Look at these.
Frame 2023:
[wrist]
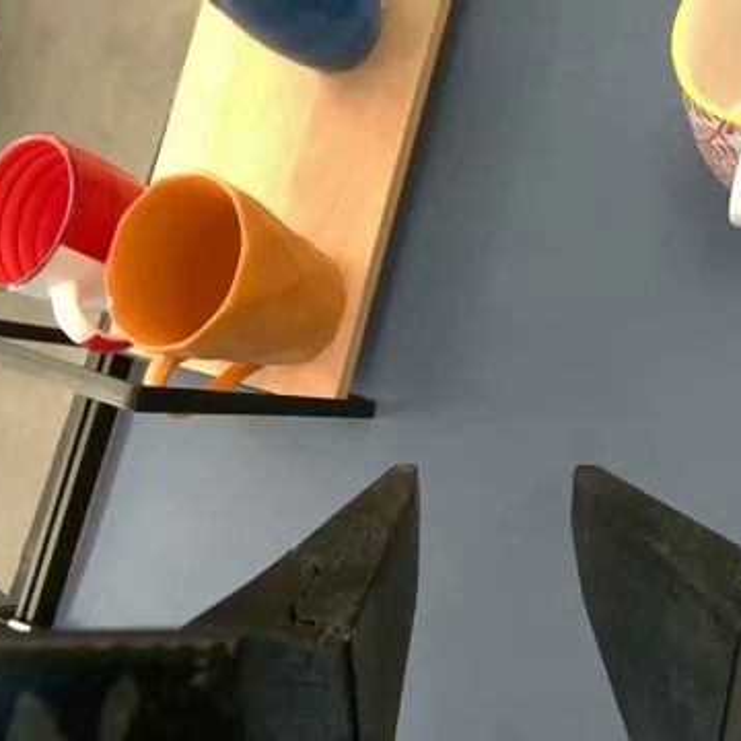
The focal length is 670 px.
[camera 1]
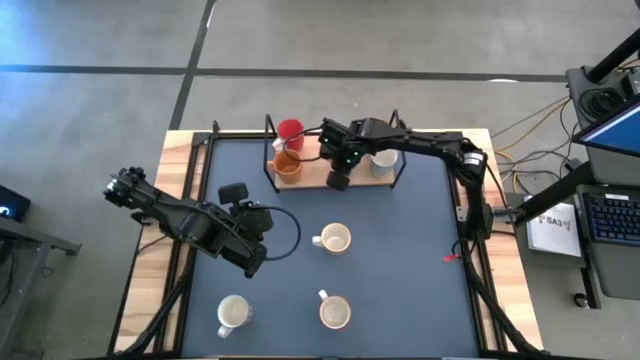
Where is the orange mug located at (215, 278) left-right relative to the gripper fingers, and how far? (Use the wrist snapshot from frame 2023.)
5.1 inches to the left

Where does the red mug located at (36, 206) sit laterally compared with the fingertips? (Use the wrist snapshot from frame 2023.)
9.4 inches to the left

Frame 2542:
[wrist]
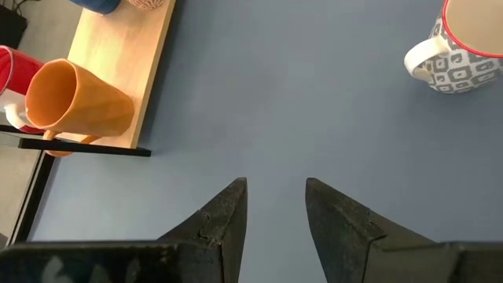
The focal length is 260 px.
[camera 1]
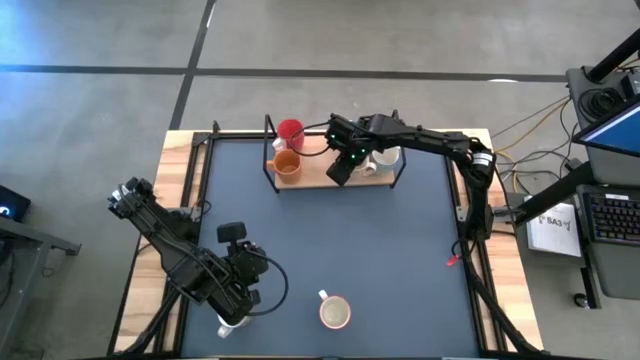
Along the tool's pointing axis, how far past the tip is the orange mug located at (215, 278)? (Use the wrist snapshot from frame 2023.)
about 10.2 inches

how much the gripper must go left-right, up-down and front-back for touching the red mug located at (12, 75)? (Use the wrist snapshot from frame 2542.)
12.7 inches to the left / 1.1 inches up / 9.4 inches forward

